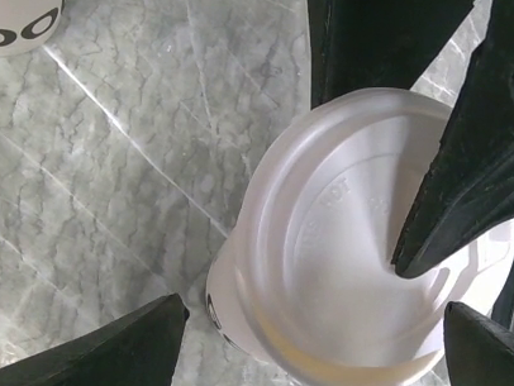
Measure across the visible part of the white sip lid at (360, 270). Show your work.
Real size: about 9.0 cm
Edge pixels: (312, 383), (434, 100)
Size in the image = sqrt((434 - 312)^2 + (383 - 100)^2) = 308 px
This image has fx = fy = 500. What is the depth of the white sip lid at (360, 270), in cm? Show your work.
Depth = focal length * real size / size in the image = 500 * 9.0 / 308 = 14.6 cm
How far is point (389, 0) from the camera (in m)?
0.130
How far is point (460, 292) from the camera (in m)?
0.159
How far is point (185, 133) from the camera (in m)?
0.258
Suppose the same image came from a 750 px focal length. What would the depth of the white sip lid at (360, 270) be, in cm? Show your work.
Depth = focal length * real size / size in the image = 750 * 9.0 / 308 = 21.9 cm
